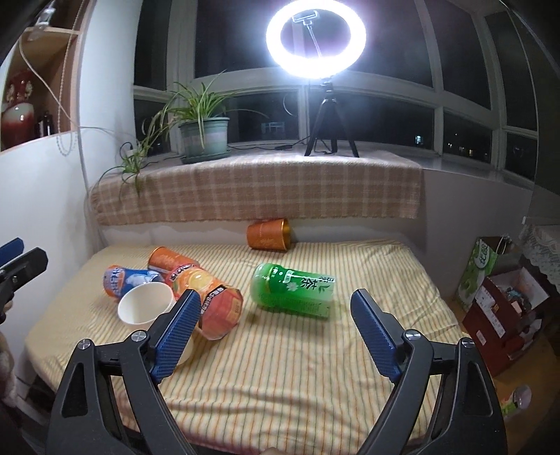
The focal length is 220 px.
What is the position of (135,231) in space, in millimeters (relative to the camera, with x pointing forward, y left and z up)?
(535, 410, 3)

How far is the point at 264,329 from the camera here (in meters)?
0.284

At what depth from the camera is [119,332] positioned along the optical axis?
257mm

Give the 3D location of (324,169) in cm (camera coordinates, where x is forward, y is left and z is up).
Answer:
(42.9, -10.2, 13.3)

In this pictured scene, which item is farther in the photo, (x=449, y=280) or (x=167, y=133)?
(x=167, y=133)

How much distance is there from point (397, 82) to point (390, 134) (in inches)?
13.72

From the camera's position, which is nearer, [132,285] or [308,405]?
[308,405]

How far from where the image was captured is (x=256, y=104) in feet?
3.464

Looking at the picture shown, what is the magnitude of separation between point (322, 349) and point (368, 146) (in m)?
1.167

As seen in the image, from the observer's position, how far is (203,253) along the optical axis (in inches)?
18.93

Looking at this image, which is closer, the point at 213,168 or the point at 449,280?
the point at 213,168

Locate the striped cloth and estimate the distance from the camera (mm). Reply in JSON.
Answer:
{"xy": [298, 367], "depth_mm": 224}

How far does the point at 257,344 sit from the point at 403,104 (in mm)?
1400

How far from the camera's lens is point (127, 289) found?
0.286m

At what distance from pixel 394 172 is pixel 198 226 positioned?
48.3 centimetres

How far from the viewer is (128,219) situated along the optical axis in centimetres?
51.2

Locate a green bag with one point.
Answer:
(479,273)

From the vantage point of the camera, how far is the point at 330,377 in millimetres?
206

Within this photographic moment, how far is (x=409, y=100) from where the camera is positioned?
0.924m
